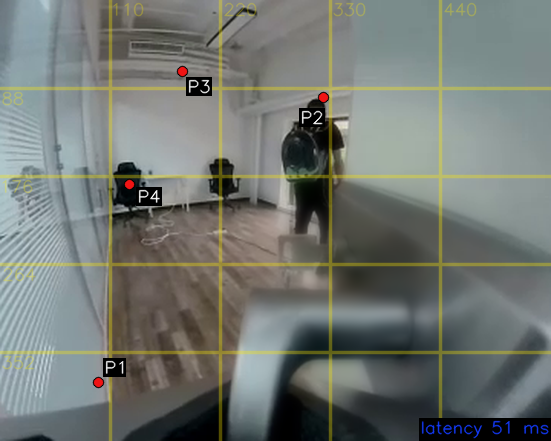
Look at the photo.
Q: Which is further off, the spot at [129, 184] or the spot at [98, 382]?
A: The spot at [129, 184].
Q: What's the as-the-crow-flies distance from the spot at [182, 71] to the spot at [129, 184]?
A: 2.27m.
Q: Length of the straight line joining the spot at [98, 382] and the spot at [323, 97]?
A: 3.99m.
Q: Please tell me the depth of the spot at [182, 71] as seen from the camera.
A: 3.75m.
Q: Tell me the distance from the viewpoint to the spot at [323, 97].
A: 3.34m.
